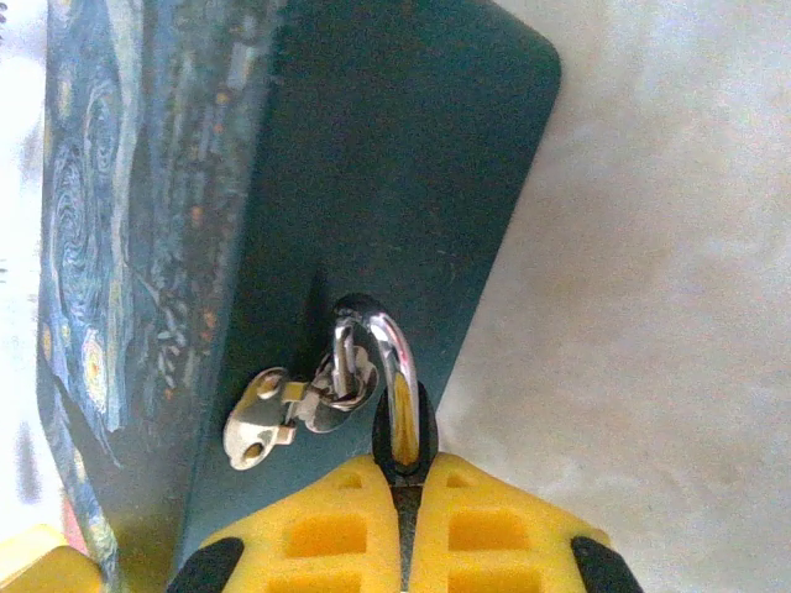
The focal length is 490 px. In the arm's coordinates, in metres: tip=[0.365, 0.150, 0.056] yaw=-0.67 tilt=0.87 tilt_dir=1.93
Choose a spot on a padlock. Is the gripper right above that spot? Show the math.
Padlock: at (398, 372)
Going straight down, the gripper lands at: (526, 432)
Error right in the picture ≈ 0.006 m (measured in the arm's xy plane; from this camera angle, the point appears left of the landing spot)
Error up in the picture ≈ 0.024 m
Picture right, in the arm's axes = (cos(yaw), sin(yaw)) = (cos(-0.67), sin(-0.67)) = (0.784, -0.621)
Picture up, in the arm's axes = (-sin(yaw), cos(yaw)) = (0.621, 0.784)
Move = error right × picture right + error up × picture up = 0.006 × (0.784, -0.621) + 0.024 × (0.621, 0.784) = (0.020, 0.015) m
New position = tip + move = (0.365, 0.150) + (0.020, 0.015) = (0.385, 0.165) m
Distance to move = √(0.020² + 0.015²) = 0.025 m
Lined up (within 0.02 m)? 0.025 ≥ 0.02, so no
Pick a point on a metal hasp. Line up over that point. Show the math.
Metal hasp: at (266, 421)
Going straight down, the gripper lands at: (526, 432)
Error right in the picture ≈ -0.018 m
Error up in the picture ≈ 0.013 m
Picture right, in the arm's axes = (cos(yaw), sin(yaw)) = (cos(-0.67), sin(-0.67)) = (0.784, -0.621)
Picture up, in the arm's axes = (-sin(yaw), cos(yaw)) = (0.621, 0.784)
Move = error right × picture right + error up × picture up = -0.018 × (0.784, -0.621) + 0.013 × (0.621, 0.784) = (-0.006, 0.021) m
New position = tip + move = (0.365, 0.150) + (-0.006, 0.021) = (0.359, 0.171) m
Distance to move = √((-0.006)² + 0.021²) = 0.022 m
Lined up to begin with (within 0.02 m)? 0.022 ≥ 0.02, so no
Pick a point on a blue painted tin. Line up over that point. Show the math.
Blue painted tin: at (187, 222)
Going straight down, the gripper lands at: (526, 432)
Error right in the picture ≈ -0.023 m
Error up in the picture ≈ 0.050 m
Picture right, in the arm's axes = (cos(yaw), sin(yaw)) = (cos(-0.67), sin(-0.67)) = (0.784, -0.621)
Picture up, in the arm's axes = (-sin(yaw), cos(yaw)) = (0.621, 0.784)
Move = error right × picture right + error up × picture up = -0.023 × (0.784, -0.621) + 0.050 × (0.621, 0.784) = (0.013, 0.053) m
New position = tip + move = (0.365, 0.150) + (0.013, 0.053) = (0.378, 0.203) m
Distance to move = √(0.013² + 0.053²) = 0.055 m
Lined up to begin with (within 0.02 m)? 0.055 ≥ 0.02, so no
